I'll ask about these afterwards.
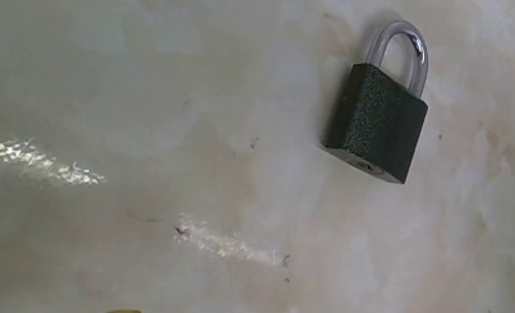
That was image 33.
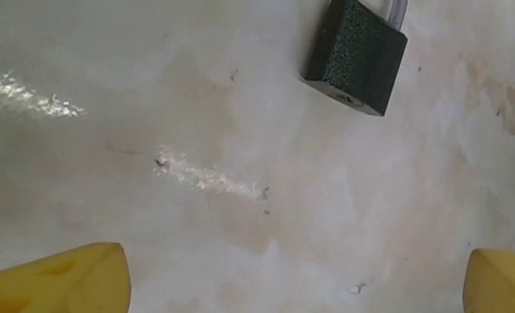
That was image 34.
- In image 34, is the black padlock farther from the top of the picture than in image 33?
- no
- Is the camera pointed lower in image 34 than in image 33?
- yes
